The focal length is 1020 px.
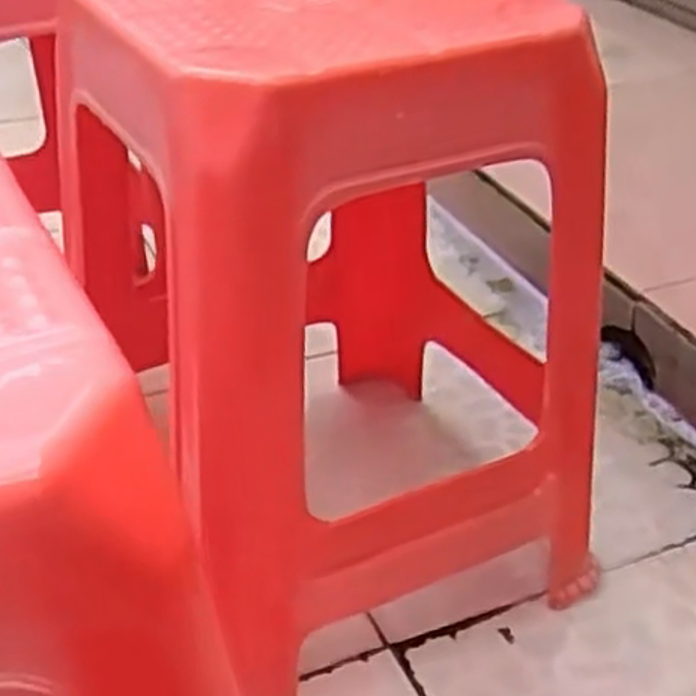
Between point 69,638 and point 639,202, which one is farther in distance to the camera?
point 639,202

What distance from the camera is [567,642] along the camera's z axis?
2.591 ft

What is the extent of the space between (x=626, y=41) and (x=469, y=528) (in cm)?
128.0

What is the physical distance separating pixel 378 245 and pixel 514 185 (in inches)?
15.95

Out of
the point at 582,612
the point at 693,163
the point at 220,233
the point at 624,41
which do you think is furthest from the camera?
the point at 624,41

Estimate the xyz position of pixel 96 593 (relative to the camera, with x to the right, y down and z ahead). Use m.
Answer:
(-0.070, 0.068, 0.284)

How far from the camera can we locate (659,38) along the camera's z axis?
1.729m

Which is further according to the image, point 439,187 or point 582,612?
point 439,187

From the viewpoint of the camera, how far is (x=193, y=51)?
55.4cm

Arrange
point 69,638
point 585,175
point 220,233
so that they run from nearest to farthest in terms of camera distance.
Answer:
point 69,638, point 220,233, point 585,175

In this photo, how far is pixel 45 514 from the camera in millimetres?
269

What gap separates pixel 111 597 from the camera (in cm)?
28.6

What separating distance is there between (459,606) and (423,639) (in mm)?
43

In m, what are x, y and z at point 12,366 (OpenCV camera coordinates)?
(-0.101, 0.006, 0.308)

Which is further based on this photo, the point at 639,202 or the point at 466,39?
the point at 639,202

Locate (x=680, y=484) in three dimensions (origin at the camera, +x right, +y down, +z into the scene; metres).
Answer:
(0.310, 0.128, 0.948)

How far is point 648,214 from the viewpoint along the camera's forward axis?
1274mm

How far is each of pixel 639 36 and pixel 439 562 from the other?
51.15 inches

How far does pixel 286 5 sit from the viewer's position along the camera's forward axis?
63.2cm

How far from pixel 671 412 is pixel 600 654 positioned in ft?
1.087

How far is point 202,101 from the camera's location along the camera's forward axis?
0.520m

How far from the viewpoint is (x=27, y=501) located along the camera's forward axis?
0.876 ft

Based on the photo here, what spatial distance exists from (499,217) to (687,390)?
390 millimetres
